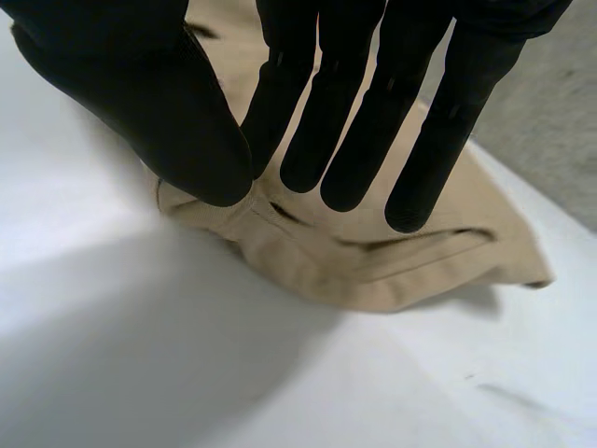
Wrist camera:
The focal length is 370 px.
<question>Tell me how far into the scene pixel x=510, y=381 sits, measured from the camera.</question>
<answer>188 mm.</answer>
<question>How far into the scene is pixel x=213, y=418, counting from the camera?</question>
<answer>116 mm.</answer>
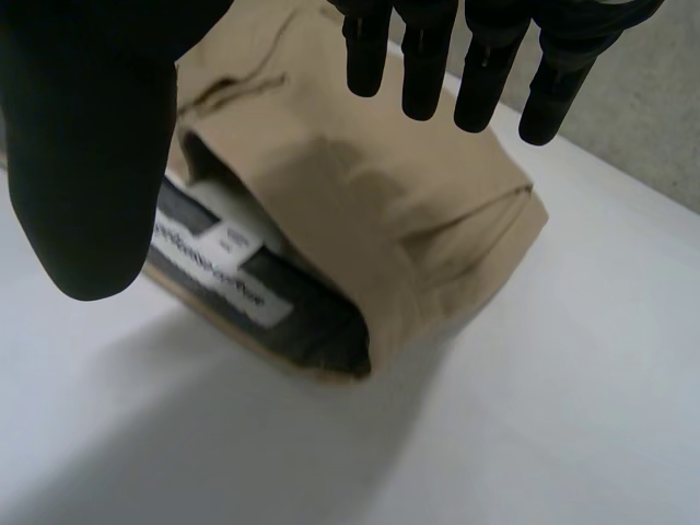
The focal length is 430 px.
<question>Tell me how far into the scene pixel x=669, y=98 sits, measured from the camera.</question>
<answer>525 mm.</answer>
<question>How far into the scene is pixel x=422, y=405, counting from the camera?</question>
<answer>160 mm.</answer>
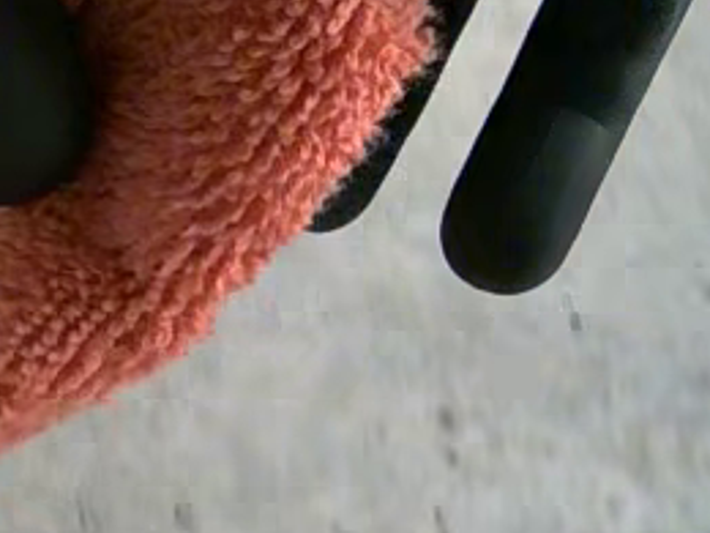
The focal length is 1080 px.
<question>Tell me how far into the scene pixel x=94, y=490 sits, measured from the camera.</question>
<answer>561 mm.</answer>
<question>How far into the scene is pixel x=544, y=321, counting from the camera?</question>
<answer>724 mm.</answer>
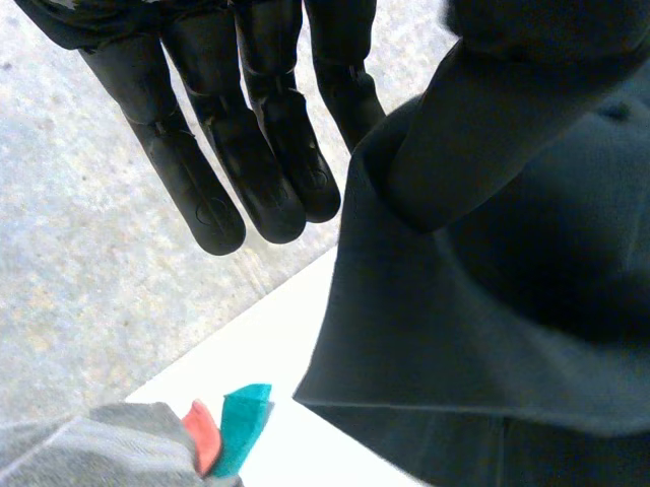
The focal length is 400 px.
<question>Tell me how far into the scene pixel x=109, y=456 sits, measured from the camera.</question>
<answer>288 mm.</answer>
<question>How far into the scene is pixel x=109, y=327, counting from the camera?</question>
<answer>610 mm.</answer>
